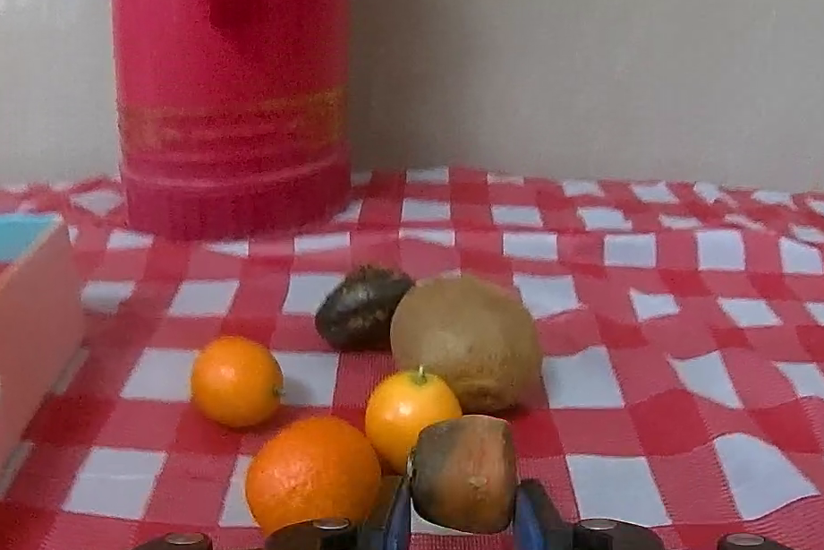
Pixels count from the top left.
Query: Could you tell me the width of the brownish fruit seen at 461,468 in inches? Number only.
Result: 0.9
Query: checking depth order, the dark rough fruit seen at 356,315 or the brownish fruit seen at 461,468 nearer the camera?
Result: brownish fruit
